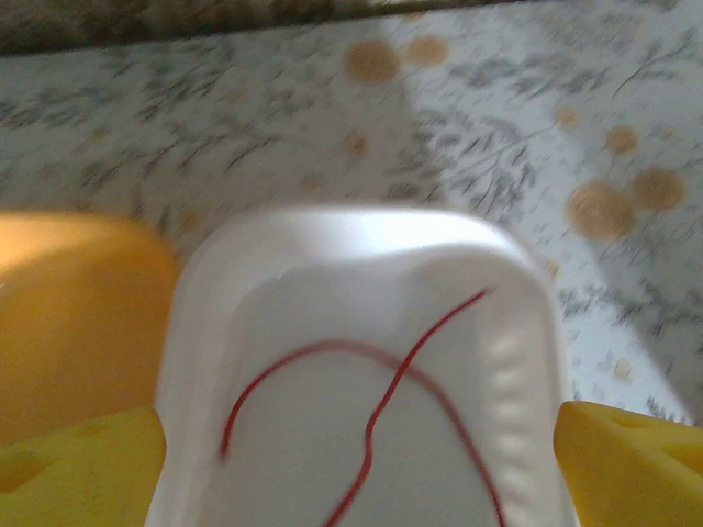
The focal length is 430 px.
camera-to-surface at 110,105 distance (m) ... 0.298
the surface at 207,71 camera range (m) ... 0.304
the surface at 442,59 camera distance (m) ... 0.299
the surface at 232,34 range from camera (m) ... 0.315
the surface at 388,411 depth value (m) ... 0.225
